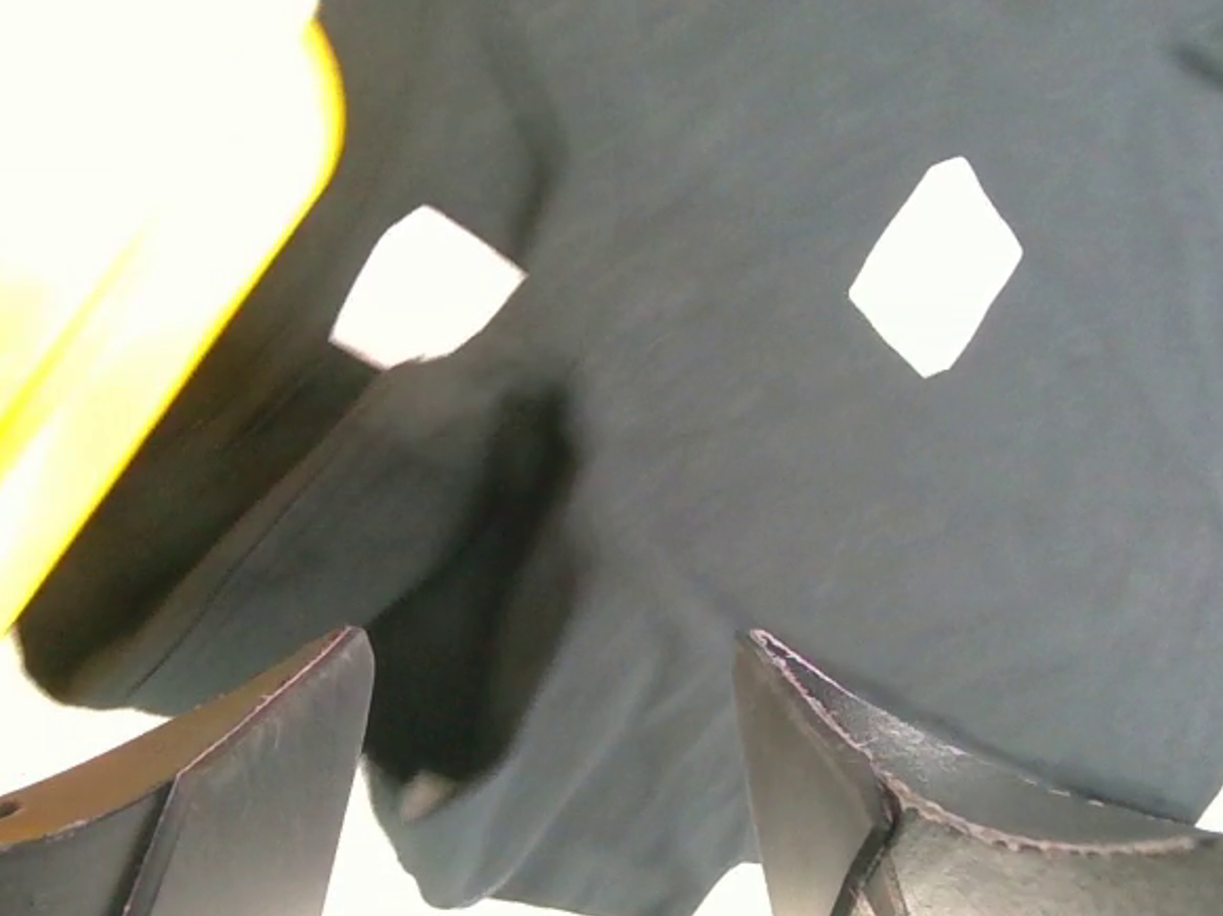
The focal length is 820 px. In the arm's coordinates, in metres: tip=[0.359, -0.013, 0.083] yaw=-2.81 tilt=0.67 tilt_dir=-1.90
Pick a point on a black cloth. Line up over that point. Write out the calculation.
Black cloth: at (1003, 540)
Where the gripper would land: (432, 522)
Error right in the image: about 0.230 m
Error up in the image: about -0.042 m
Image right, in the arm's axes = (cos(yaw), sin(yaw)) = (cos(-2.81), sin(-2.81)) = (-0.946, -0.326)
Image up, in the arm's axes = (-sin(yaw), cos(yaw)) = (0.326, -0.946)
Move = error right * image right + error up * image up = 0.230 * (-0.946, -0.326) + (-0.042) * (0.326, -0.946) = (-0.231, -0.035) m
New position = tip + move = (0.359, -0.013) + (-0.231, -0.035) = (0.128, -0.048) m
Length of the move = sqrt((-0.231)^2 + (-0.035)^2) = 0.234 m
Already lined up (within 0.02 m)? 0.234 >= 0.02, so no
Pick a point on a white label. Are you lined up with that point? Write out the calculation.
White label: at (946, 257)
Where the gripper would land: (432, 522)
Error right in the image: about 0.172 m
Error up in the image: about 0.066 m
Image right, in the arm's axes = (cos(yaw), sin(yaw)) = (cos(-2.81), sin(-2.81)) = (-0.946, -0.326)
Image up, in the arm's axes = (-sin(yaw), cos(yaw)) = (0.326, -0.946)
Move = error right * image right + error up * image up = 0.172 * (-0.946, -0.326) + 0.066 * (0.326, -0.946) = (-0.141, -0.119) m
New position = tip + move = (0.359, -0.013) + (-0.141, -0.119) = (0.218, -0.132) m
Length of the move = sqrt((-0.141)^2 + (-0.119)^2) = 0.185 m
Lined up (within 0.02 m)? 0.185 >= 0.02, so no
